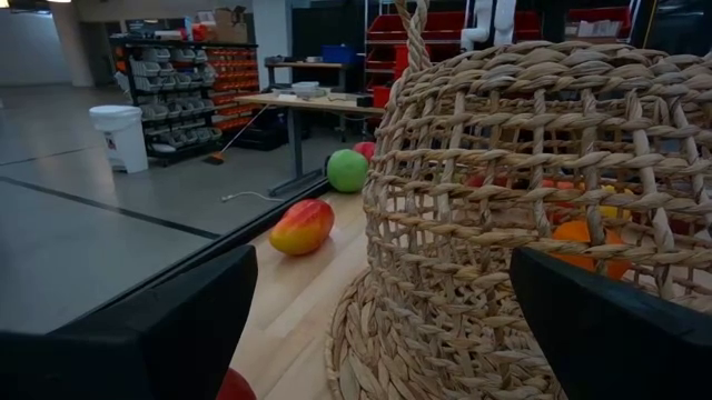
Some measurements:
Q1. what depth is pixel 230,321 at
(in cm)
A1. about 8.8 centimeters

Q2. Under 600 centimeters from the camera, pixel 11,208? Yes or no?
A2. yes

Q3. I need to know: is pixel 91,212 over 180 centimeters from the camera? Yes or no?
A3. yes

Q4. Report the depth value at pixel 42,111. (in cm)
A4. about 443.9 centimeters

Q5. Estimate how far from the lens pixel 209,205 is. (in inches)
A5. about 101.1 inches

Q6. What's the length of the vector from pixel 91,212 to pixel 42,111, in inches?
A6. about 125.8 inches

